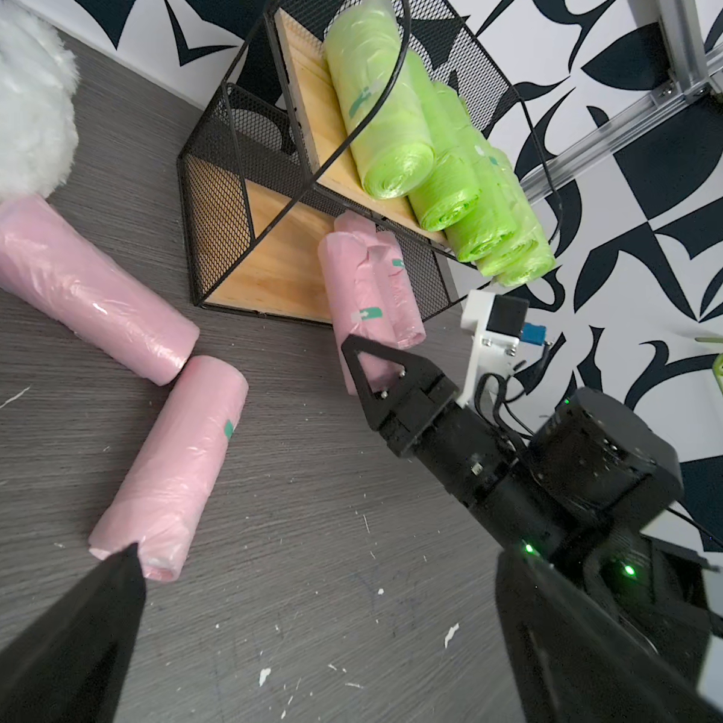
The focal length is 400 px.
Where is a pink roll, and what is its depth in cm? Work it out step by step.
Position in the image: (31, 252)
Opposite edges: (63, 322), (110, 258)
Apparent size = sqrt((110 - 63)^2 + (322 - 258)^2) = 79 px
Actual size ≈ 4.9 cm
Distance from the camera = focal length * actual size / apparent size = 400 * 4.9 / 79 = 24.8 cm
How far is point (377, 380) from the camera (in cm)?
32.8
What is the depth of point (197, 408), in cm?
27.7
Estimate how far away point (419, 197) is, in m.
0.32
